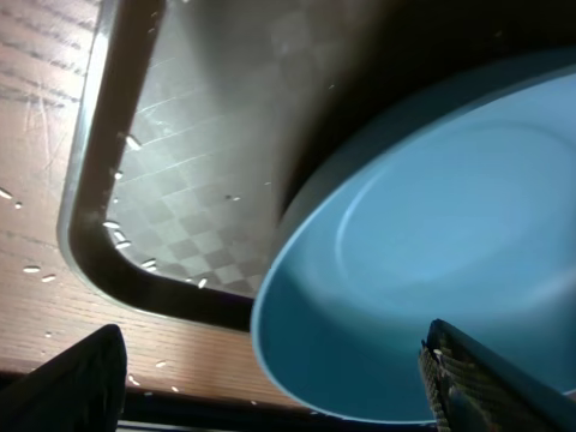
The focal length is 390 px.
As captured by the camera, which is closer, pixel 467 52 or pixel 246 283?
pixel 467 52

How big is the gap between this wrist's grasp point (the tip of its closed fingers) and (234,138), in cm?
8.5

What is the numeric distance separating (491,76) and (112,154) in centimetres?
12.8

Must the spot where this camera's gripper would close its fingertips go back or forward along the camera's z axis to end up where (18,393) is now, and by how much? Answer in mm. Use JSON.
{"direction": "back", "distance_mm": 31}

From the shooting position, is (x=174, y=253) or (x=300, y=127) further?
(x=174, y=253)

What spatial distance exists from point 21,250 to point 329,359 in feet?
0.53

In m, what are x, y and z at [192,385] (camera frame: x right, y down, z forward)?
(-0.068, 0.120, 0.273)

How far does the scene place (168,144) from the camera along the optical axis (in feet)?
0.48

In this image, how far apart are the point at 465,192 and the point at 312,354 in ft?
0.35

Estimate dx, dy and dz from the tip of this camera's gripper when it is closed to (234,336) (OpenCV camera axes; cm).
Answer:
(-2.8, 4.0, 14.4)

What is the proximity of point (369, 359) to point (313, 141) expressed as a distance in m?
0.13

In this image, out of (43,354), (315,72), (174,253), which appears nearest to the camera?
(315,72)

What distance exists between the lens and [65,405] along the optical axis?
67mm

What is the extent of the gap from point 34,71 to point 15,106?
16mm

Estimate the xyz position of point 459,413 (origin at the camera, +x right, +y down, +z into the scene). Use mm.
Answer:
(33, 38, 77)

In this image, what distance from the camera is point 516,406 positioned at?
62 millimetres

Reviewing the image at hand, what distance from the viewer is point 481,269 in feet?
0.70

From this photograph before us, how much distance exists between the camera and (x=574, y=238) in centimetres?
20.1

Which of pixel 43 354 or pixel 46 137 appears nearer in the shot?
pixel 46 137

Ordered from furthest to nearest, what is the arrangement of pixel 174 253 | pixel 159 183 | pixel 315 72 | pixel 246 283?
pixel 246 283, pixel 174 253, pixel 159 183, pixel 315 72

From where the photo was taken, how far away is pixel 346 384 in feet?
0.68

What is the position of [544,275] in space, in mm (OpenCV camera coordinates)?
(136, 32, 214)

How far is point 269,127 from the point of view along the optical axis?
0.15 meters

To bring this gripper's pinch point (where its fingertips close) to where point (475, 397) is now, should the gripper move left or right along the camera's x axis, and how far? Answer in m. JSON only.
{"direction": "right", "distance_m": 0.038}

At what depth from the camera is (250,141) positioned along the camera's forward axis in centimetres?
15.0

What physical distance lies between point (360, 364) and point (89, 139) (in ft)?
0.58

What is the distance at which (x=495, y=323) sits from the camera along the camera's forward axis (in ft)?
0.74
